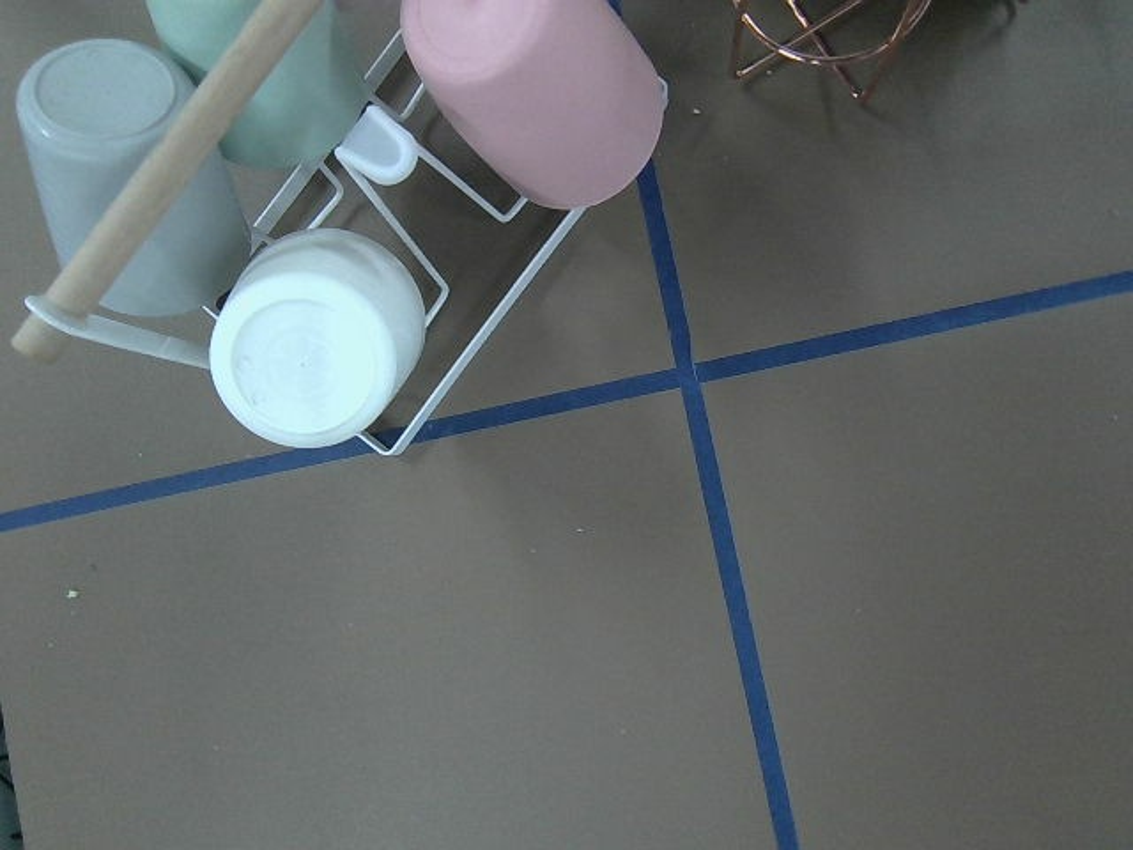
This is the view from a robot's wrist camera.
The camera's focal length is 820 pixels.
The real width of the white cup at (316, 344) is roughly 5.9 centimetres.
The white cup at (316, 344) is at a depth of 25.7 centimetres.
